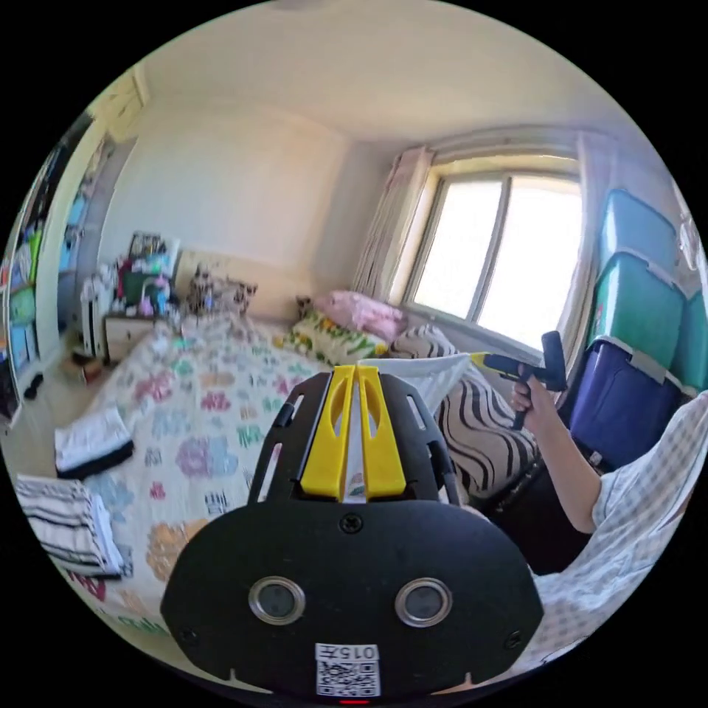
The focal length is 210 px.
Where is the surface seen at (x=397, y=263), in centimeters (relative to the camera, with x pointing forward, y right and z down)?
(263.2, 56.6, -134.5)

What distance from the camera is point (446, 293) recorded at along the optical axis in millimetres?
2414

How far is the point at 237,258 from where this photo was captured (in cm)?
237.5

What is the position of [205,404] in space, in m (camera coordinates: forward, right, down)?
(0.982, -0.865, 0.245)

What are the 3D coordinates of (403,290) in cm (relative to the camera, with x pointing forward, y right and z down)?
(286.5, 68.5, -103.7)

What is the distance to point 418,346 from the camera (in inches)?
66.38

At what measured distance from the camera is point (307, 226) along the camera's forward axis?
8.664 feet

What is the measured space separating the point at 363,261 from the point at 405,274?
0.67 metres

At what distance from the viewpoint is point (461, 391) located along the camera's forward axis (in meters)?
1.26

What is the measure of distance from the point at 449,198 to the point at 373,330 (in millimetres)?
2402

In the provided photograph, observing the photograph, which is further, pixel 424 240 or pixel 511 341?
pixel 424 240

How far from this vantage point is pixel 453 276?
7.630 ft

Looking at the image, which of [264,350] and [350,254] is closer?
[264,350]

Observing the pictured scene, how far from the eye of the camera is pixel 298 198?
95.52 inches

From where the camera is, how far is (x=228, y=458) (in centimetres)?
74.4

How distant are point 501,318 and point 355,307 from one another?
1.60 m

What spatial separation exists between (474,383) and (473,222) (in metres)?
2.20

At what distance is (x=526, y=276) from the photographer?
1.62 meters

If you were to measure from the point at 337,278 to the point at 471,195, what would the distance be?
2.38m

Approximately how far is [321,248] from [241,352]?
2.05 metres
